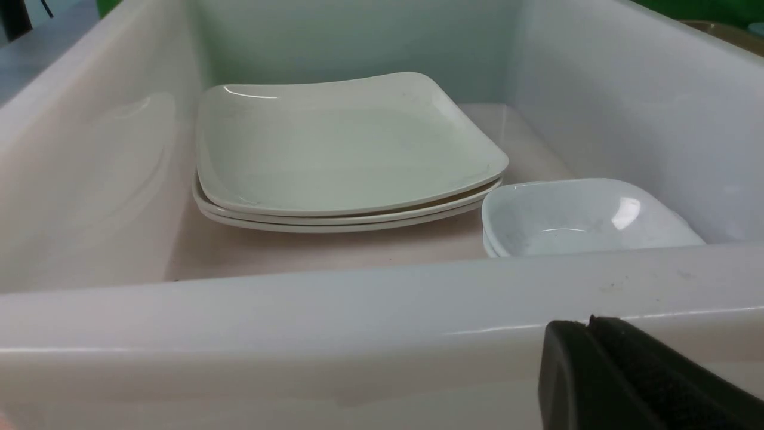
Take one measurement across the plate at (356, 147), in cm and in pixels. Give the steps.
Physical size ≈ 23.9 cm
Edge pixels: (198, 156), (485, 136)
Size in pixels = √((485 − 198)² + (156 − 136)²) = 288 px
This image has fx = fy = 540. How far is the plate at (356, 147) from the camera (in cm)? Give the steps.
Distance from the camera = focal length × physical size / size in pixels = 540 × 23.9 / 288 = 44.8 cm
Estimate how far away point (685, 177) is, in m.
0.356
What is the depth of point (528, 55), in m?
0.577
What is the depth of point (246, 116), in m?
0.506
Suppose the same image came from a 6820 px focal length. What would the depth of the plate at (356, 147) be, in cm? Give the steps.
Distance from the camera = focal length × physical size / size in pixels = 6820 × 23.9 / 288 = 566.0 cm
